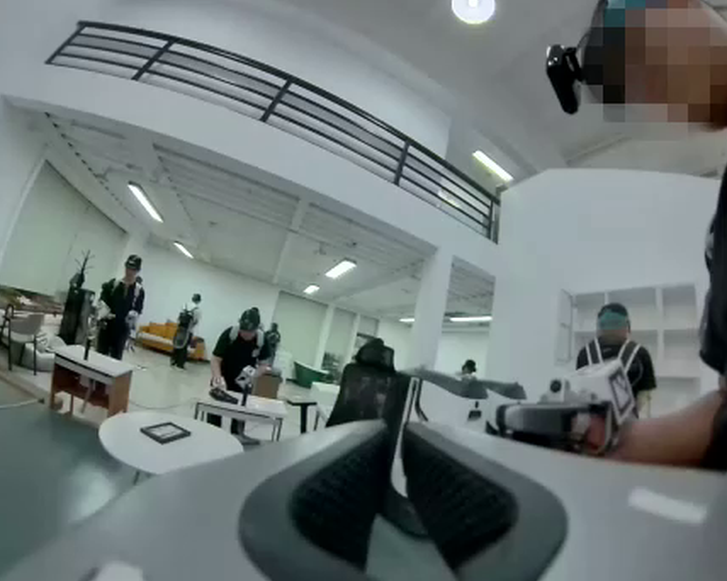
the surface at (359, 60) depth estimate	98.8 inches.
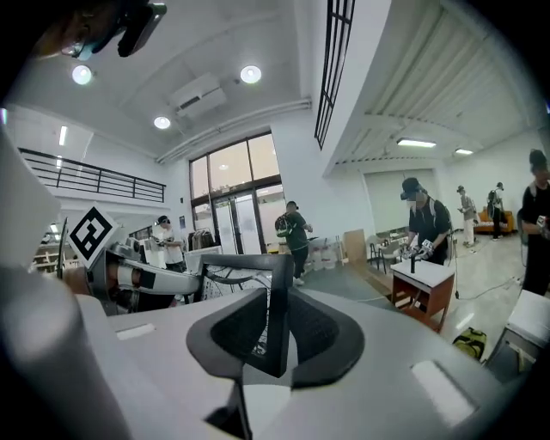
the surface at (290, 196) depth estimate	138.3 inches.
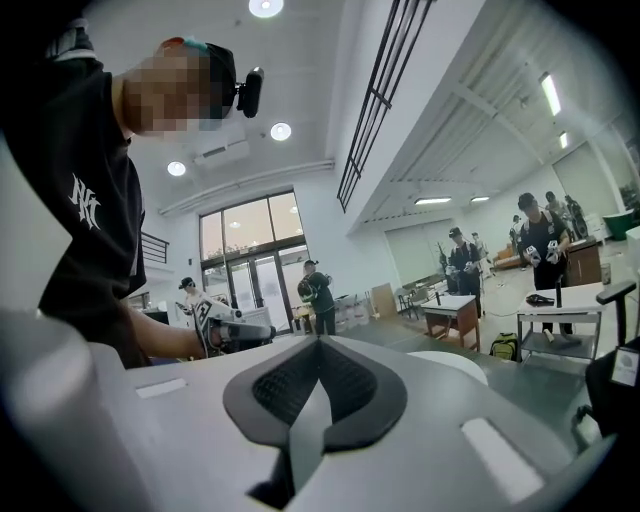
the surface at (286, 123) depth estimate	121.4 inches.
